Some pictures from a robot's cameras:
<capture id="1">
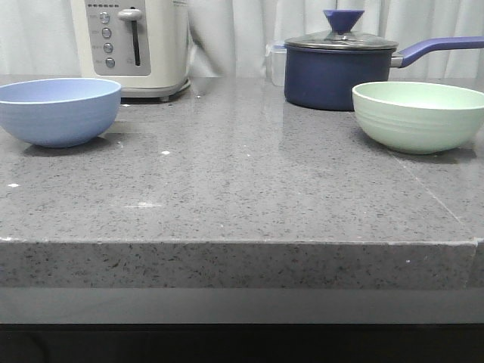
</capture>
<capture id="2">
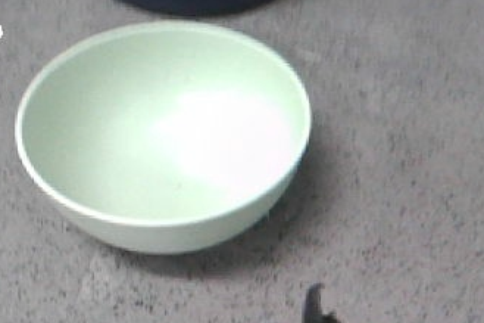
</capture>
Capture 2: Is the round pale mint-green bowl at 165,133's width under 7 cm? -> no
